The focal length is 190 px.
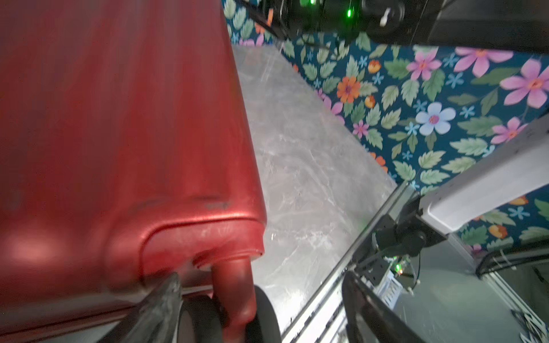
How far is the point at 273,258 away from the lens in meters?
0.365

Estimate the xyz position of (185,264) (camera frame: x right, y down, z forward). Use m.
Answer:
(-0.042, 0.045, 0.100)

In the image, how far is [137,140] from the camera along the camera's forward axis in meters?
0.105

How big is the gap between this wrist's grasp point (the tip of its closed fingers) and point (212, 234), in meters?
0.034

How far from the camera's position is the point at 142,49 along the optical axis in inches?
5.30

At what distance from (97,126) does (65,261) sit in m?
0.063

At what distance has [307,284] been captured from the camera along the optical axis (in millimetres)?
365

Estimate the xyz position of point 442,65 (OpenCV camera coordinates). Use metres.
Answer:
(0.460, -0.261, 0.490)

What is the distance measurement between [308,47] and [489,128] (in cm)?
57.7

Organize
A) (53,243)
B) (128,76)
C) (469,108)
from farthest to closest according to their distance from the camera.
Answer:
(469,108) > (128,76) > (53,243)

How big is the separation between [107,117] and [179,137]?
0.039 meters

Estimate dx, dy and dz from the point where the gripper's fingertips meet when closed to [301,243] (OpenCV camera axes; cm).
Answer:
(7.9, 8.8, 30.8)

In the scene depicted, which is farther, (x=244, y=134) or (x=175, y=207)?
(x=244, y=134)

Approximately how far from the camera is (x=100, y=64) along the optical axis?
119 mm

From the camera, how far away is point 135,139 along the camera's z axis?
10.5cm

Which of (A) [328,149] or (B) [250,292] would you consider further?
(A) [328,149]

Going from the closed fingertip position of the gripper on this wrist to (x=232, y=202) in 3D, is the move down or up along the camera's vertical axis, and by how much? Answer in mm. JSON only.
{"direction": "up", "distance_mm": 35}

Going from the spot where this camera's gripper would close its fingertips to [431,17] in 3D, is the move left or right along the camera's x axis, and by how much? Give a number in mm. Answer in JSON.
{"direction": "right", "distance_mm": 199}

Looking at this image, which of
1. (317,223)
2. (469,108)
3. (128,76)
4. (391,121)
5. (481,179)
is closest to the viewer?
(128,76)

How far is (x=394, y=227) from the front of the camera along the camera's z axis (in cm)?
37.5

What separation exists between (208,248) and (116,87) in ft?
0.347

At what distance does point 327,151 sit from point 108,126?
55.5 cm

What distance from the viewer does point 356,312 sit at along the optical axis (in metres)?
0.079

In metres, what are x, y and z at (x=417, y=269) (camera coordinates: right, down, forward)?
(0.375, 0.221, 0.463)

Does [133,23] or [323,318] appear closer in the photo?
[133,23]

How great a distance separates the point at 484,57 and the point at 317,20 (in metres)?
0.451

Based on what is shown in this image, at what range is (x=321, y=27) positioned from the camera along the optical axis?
0.291 meters
